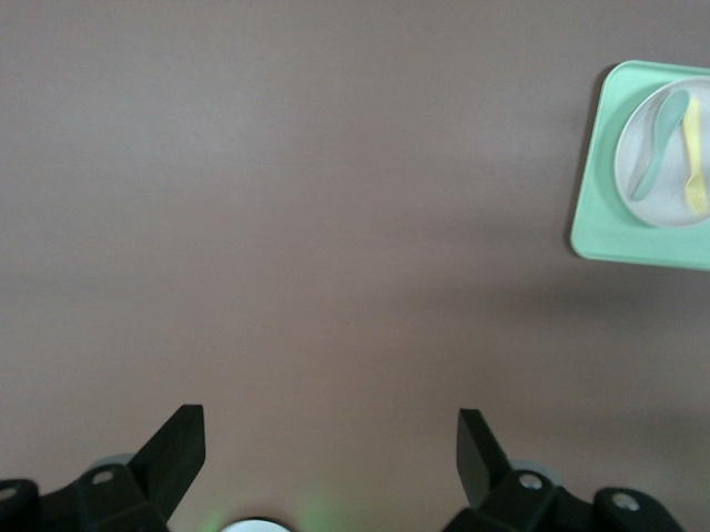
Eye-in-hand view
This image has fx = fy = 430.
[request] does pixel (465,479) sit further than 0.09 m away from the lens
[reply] Yes
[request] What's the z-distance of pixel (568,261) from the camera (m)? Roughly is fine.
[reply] 0.63
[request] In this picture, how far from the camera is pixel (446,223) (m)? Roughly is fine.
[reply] 0.60
